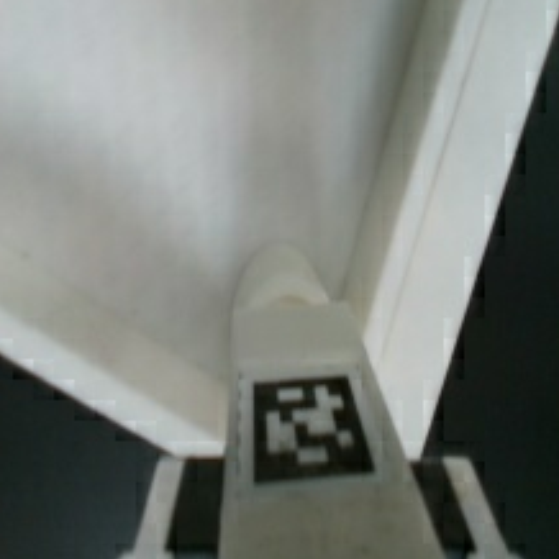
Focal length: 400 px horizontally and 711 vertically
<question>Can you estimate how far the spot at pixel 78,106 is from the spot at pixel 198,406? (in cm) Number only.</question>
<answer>6.4</answer>
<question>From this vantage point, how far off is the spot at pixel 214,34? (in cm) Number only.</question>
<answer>12.9</answer>
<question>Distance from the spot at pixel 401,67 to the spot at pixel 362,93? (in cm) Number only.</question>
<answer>1.4</answer>
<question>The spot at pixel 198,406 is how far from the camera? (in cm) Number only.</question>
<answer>12.6</answer>
